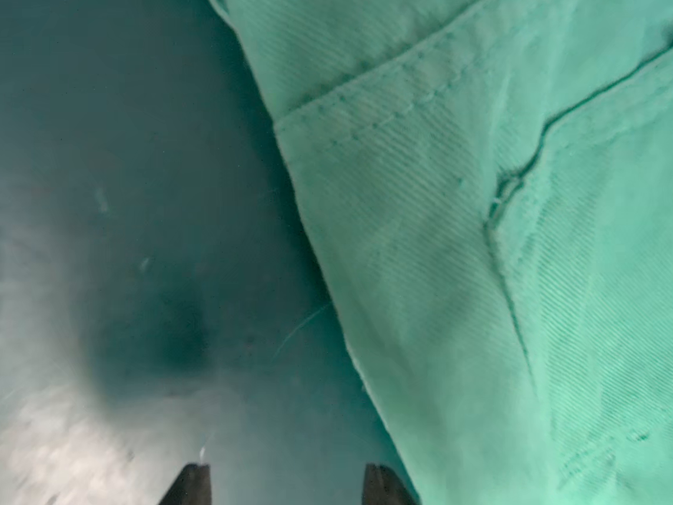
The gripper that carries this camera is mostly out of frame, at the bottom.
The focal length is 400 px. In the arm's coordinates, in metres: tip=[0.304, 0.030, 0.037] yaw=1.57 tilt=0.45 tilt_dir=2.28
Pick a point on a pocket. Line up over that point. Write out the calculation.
Pocket: pixel (587, 108)
Spot straight below the gripper: (265, 439)
Error right in the picture ≈ 0.090 m
Error up in the picture ≈ 0.089 m
Picture right, in the arm's axes = (cos(yaw), sin(yaw)) = (cos(1.57), sin(1.57)) = (0.001, 1.000)
Picture up, in the arm's axes = (-sin(yaw), cos(yaw)) = (-1.000, 0.001)
Move = error right × picture right + error up × picture up = 0.090 × (0.001, 1.000) + 0.089 × (-1.000, 0.001) = (-0.089, 0.090) m
Target = tip + move = (0.304, 0.030) + (-0.089, 0.090) = (0.215, 0.120) m
Length of the move = √((-0.089)² + 0.090²) = 0.127 m
Lined up before moving (within 0.02 m)? 0.127 ≥ 0.02, so no
